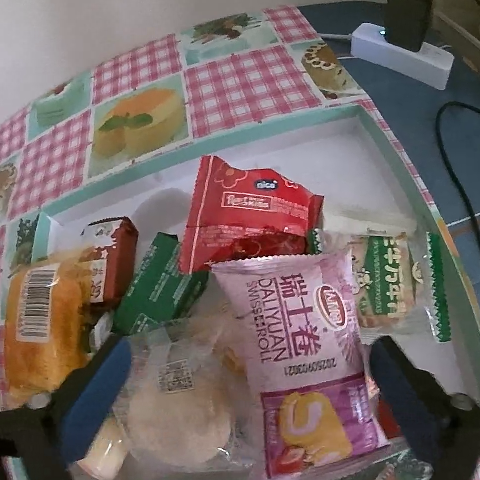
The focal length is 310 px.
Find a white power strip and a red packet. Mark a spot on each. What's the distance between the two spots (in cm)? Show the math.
White power strip: at (430, 64), depth ≈ 22.8 cm
Red packet: at (254, 212), depth ≈ 16.6 cm
Difference in the image plane ≈ 25.0 cm
Depth difference = 22.8 − 16.6 = 6.2 cm
Straight-line distance = √(difference in the image plane² + depth difference²) = √(25.0² + 6.2²) = 25.8 cm
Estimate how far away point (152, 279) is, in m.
0.183
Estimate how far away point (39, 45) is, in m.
0.297
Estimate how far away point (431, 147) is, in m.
0.218
